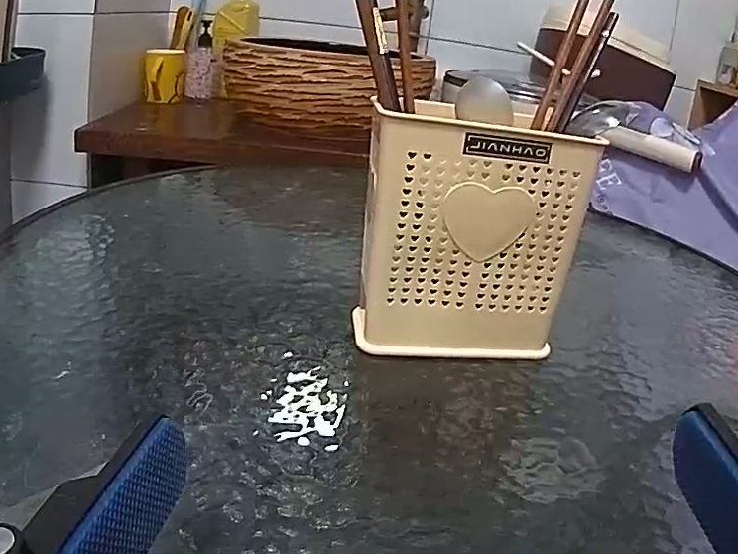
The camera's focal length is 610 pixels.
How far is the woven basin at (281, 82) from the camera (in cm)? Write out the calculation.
Real span ≈ 14.1 cm
Opposite edges: (294, 129), (302, 40)
Span in the image = √((302 - 294)² + (129 - 40)²) = 89 px
Distance = focal length · real span / span in the image = 610 · 14.1 / 89 = 96.6 cm
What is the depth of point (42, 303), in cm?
36.3
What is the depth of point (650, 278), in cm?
59.8
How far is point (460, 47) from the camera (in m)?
1.32
